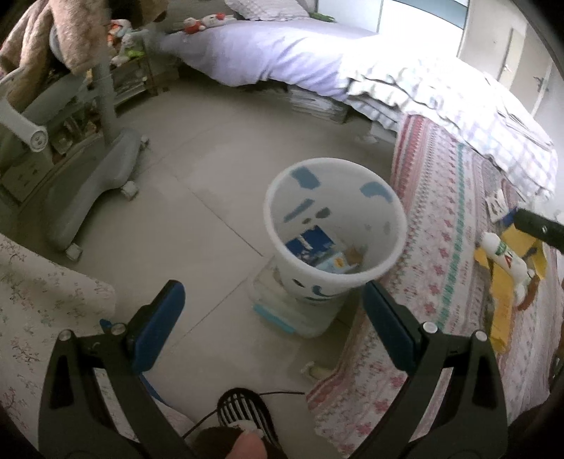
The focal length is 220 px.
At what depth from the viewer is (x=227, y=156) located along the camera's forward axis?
74.4 cm

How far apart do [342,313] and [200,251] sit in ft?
1.277

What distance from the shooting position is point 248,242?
564mm

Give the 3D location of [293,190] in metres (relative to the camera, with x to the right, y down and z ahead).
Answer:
(0.030, -0.048, 0.320)

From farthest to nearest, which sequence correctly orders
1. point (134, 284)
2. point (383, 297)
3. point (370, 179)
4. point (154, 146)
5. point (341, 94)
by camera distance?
point (154, 146) → point (341, 94) → point (134, 284) → point (370, 179) → point (383, 297)

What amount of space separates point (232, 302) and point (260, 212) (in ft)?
0.860

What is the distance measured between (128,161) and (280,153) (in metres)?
0.560

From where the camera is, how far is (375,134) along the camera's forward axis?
0.827 m

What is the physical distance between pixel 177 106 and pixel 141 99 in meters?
0.453

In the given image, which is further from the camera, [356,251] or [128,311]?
[128,311]

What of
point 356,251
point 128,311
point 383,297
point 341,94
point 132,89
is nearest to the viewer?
point 383,297

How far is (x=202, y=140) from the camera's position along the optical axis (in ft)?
2.624

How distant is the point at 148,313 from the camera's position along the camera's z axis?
0.073m

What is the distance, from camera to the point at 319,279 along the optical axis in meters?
0.208

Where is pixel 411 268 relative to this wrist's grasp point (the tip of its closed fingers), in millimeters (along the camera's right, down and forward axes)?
(155, 18, 75)

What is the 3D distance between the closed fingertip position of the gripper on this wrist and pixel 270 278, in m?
0.265

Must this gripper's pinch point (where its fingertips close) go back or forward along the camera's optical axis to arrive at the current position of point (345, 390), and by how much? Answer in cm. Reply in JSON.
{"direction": "forward", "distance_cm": 4.2}

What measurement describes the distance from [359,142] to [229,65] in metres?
0.663

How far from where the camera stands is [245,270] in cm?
52.3

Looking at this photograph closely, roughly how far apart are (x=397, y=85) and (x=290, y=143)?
0.474 m

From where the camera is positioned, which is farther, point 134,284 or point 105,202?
point 105,202

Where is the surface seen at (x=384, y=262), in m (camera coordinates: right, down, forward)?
(0.120, 0.044, 0.211)

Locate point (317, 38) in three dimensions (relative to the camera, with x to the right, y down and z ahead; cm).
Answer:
(14.3, -59.8, 50.9)

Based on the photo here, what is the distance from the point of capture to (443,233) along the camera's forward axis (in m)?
0.228

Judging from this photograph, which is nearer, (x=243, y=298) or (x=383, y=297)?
(x=383, y=297)

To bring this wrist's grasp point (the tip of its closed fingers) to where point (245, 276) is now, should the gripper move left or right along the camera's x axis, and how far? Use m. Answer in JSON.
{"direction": "left", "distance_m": 0.069}

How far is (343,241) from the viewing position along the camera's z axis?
0.391 m
